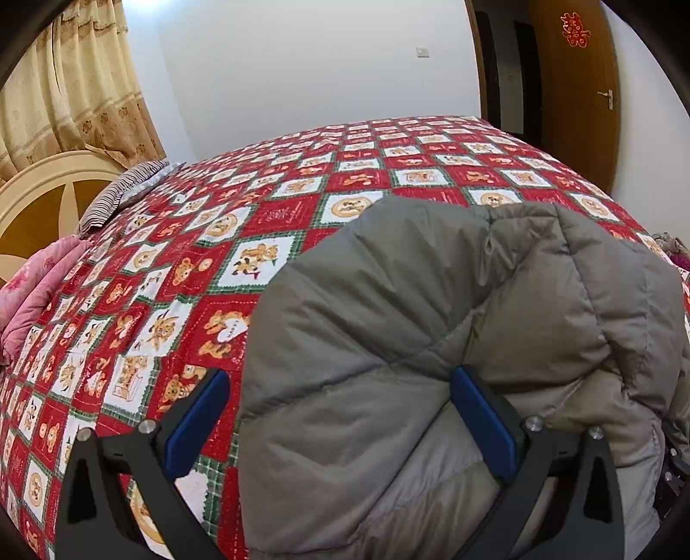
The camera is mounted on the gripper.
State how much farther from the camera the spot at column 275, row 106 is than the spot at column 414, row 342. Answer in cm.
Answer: 143.5 centimetres
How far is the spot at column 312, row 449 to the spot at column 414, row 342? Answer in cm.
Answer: 6.5 centimetres
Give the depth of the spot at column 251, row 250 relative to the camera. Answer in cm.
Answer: 28.0 centimetres
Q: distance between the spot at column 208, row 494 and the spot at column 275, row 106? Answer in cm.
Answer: 212.3 centimetres
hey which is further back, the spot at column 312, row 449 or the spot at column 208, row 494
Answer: the spot at column 208, row 494
